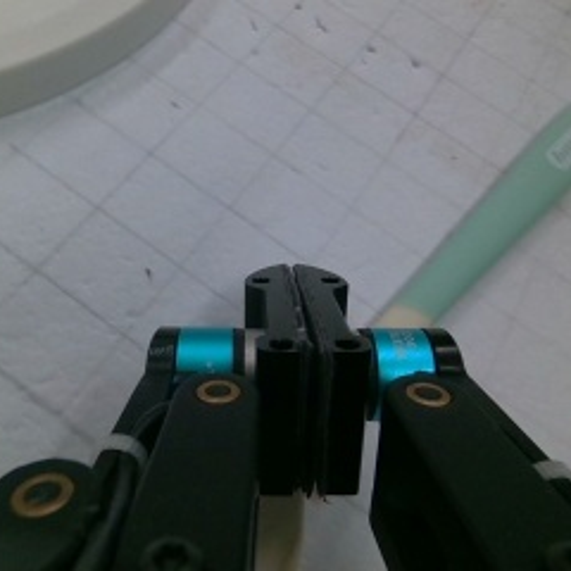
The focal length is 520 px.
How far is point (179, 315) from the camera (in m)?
0.112
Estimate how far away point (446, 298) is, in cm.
12.5
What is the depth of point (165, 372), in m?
0.076
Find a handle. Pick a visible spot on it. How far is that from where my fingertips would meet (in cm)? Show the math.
Where the fingertips would meet: at (284, 318), depth ~ 11.4 cm
Handle: at (507, 203), depth ~ 13.9 cm
Ahead = object depth - fingertip depth = 13.9 - 11.4 = 2.5 cm
Right of the fingertips ~ 6.2 cm
Down from the fingertips ~ -2.9 cm
Straight-line distance = sqrt(ahead**2 + right**2 + down**2) = sqrt(2.5**2 + 6.2**2 + (-2.9)**2) = 7.3 cm
